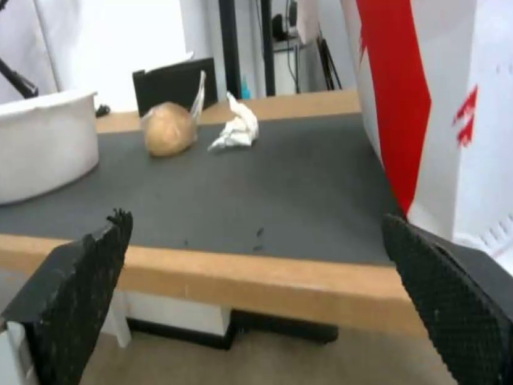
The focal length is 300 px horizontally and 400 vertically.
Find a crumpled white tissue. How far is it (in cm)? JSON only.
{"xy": [237, 130], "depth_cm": 49.0}
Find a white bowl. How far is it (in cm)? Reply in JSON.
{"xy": [22, 151], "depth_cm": 41.0}
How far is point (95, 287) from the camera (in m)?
0.10
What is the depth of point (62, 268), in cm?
8.8
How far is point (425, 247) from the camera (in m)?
0.10
